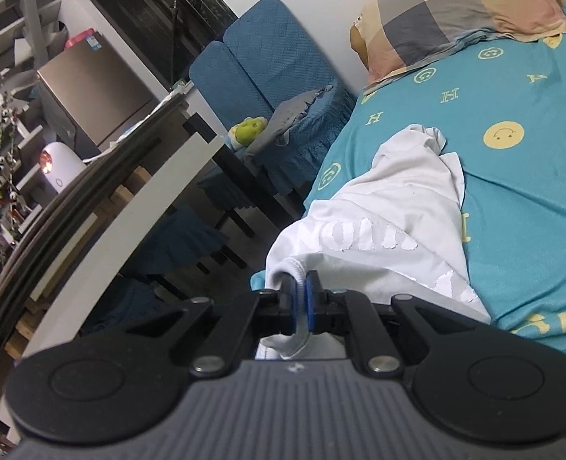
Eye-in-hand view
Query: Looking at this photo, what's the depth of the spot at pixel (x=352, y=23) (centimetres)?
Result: 101.6 cm.
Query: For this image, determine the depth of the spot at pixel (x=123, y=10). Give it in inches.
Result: 58.1 in.
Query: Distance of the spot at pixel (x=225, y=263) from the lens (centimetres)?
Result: 167.2 cm.
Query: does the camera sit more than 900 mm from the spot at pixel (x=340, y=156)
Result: No.
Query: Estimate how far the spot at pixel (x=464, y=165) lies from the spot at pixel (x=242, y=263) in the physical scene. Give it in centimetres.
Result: 122.3 cm.
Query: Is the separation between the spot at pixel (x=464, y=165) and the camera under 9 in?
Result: No.
